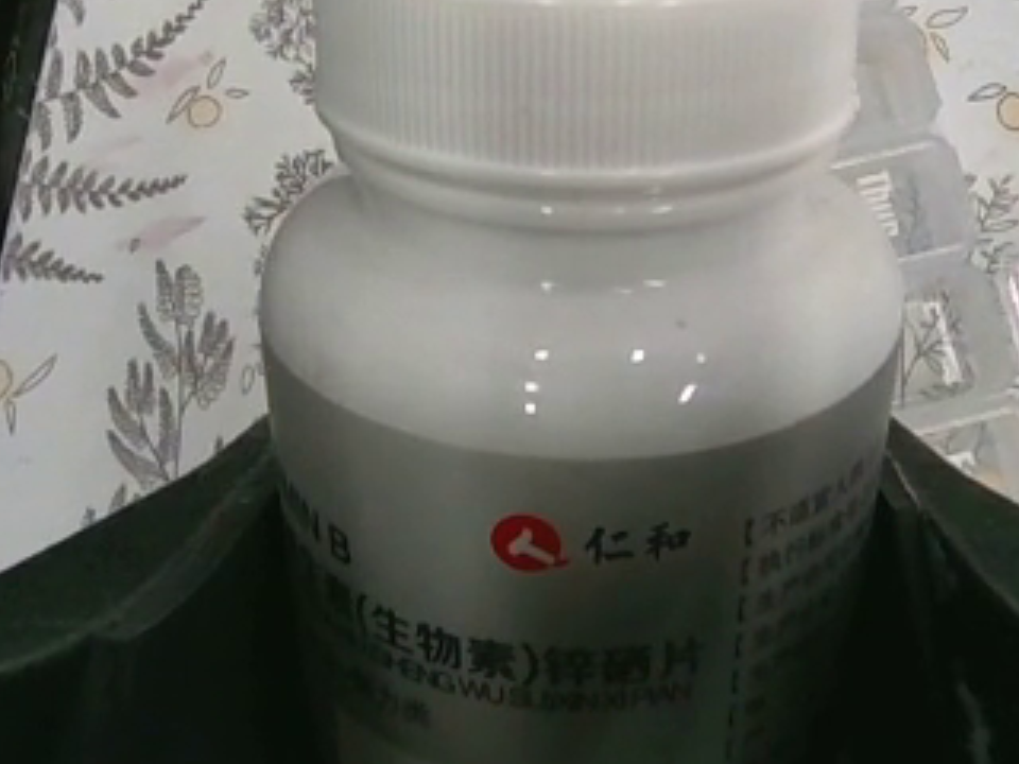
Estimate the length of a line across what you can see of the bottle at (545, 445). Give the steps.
Physical size ≈ 4.5 cm
Opposite edges: (275, 445), (883, 445)
Size in pixels = 883 − 275 = 608 px
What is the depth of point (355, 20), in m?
0.079
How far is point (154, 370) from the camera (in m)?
0.267
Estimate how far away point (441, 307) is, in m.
0.080
